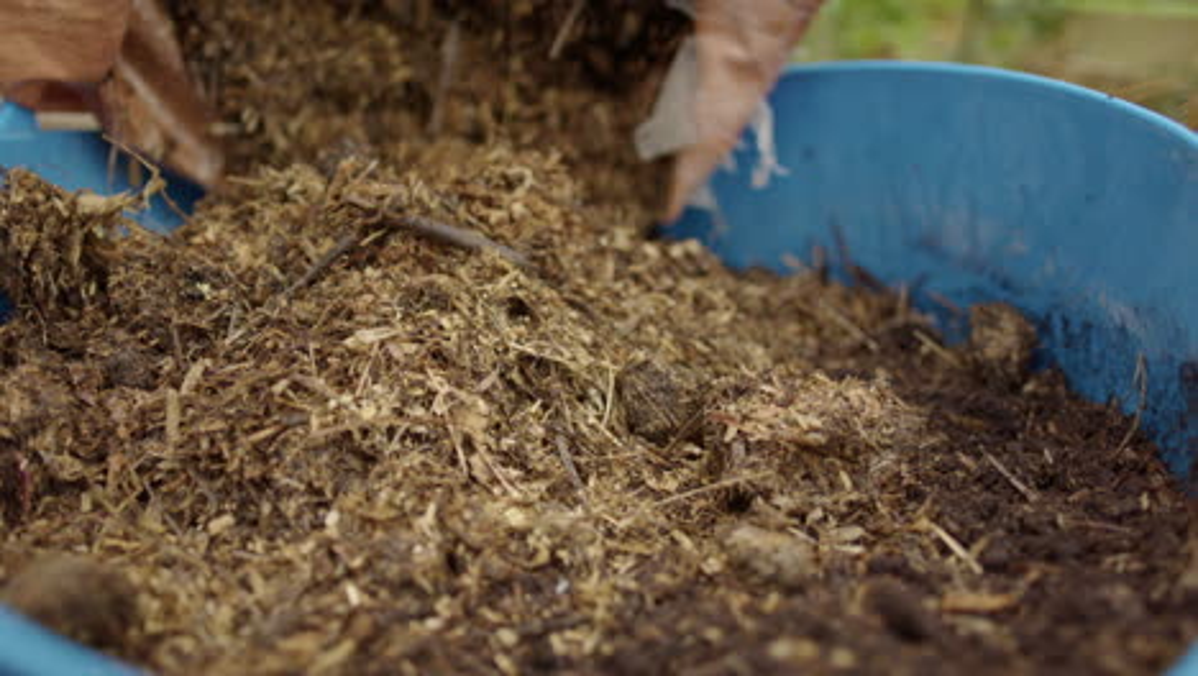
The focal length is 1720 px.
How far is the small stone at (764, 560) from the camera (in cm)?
48.1
